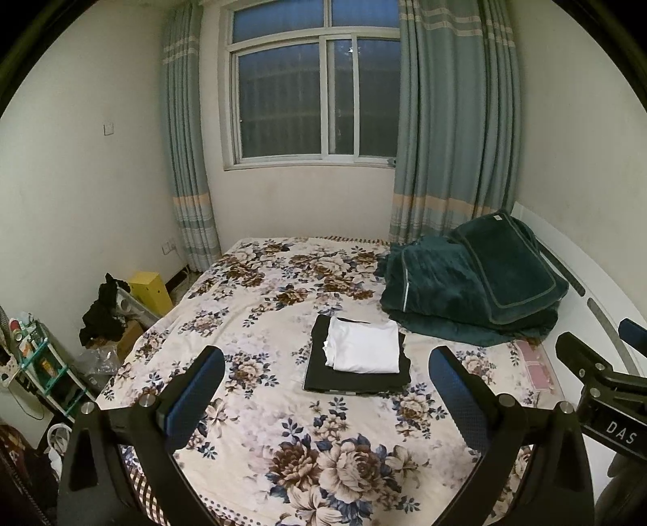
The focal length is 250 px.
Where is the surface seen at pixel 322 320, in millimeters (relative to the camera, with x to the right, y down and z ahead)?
(-5, 155, 825)

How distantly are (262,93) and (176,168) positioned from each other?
88.8 centimetres

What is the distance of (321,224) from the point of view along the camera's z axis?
1842mm

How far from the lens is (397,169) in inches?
58.51

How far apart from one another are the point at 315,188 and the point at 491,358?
151.3 centimetres

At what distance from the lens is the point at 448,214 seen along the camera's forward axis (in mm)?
1577

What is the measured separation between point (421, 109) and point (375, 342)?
1.42 metres

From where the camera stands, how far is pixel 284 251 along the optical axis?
60.47 inches

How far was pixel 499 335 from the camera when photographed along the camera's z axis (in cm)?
82.1

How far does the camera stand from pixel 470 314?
33.55 inches

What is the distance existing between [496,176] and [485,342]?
1.16m

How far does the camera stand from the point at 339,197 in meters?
1.72

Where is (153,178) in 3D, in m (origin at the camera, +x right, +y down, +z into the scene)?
(-1.373, -0.763, 1.569)

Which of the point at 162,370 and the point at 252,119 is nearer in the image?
the point at 162,370

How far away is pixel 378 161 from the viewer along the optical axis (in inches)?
63.63

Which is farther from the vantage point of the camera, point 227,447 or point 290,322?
point 290,322

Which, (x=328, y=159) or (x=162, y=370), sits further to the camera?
(x=328, y=159)

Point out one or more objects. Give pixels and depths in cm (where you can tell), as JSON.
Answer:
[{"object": "folded black garment", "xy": [356, 378], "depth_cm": 67.4}, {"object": "small shelf", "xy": [37, 364]}, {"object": "floral bedsheet", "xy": [283, 404], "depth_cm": 67.2}, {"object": "folded white garment", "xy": [364, 350], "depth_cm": 72.0}, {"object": "yellow box", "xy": [152, 290], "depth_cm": 148.5}]
